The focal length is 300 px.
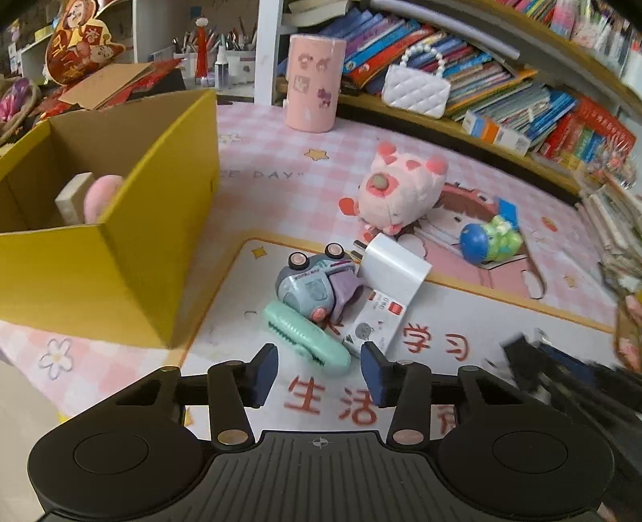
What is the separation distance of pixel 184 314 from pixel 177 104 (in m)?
0.213

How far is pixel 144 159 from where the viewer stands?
14.1cm

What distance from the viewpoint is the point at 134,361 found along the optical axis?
0.185 meters

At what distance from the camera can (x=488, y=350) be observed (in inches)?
9.14

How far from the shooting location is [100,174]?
289 millimetres

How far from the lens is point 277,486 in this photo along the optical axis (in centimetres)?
4.6

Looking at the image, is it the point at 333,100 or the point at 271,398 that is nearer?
the point at 271,398

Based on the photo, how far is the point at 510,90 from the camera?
17.56 inches

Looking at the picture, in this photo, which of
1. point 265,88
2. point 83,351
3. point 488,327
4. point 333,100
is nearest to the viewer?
point 83,351

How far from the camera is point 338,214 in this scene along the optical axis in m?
0.322

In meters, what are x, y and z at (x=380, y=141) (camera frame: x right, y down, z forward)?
(0.100, -0.234, 0.473)

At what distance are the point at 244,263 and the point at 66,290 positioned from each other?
0.509ft

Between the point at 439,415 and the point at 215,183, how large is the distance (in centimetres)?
31.5

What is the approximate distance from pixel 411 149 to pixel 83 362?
1.789ft

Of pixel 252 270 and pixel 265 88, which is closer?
pixel 252 270

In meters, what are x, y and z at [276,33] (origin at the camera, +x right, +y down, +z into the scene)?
(-0.086, -0.456, 0.417)

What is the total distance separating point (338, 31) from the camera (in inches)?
18.16

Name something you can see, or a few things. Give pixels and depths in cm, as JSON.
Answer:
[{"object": "grey-blue toy car", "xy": [311, 285], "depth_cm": 20.5}, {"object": "small white box", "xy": [377, 321], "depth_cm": 22.0}, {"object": "mint green clip", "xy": [306, 337], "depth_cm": 19.4}, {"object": "yellow cardboard box", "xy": [133, 240], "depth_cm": 13.6}, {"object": "white charger", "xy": [391, 266], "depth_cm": 22.6}]
